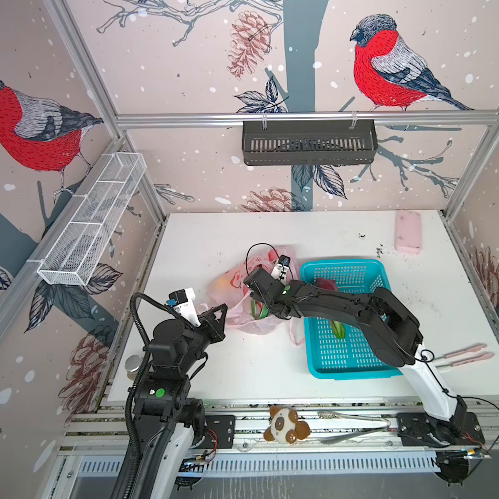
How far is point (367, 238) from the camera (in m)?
1.171
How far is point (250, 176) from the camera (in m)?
1.158
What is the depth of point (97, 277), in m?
0.898
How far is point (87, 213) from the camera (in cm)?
79.5
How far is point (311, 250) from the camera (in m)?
1.132
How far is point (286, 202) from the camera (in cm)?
126.3
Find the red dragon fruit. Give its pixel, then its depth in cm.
(320, 283), 93.2 cm
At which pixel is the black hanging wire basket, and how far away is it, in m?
(290, 142), 1.099 m
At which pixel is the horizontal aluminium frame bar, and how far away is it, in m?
(121, 119), 0.963 m
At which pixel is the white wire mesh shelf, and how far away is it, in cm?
(80, 243), 74.5 cm
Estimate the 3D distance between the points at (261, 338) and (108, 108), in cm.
83.8
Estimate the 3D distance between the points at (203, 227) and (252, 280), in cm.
56.8
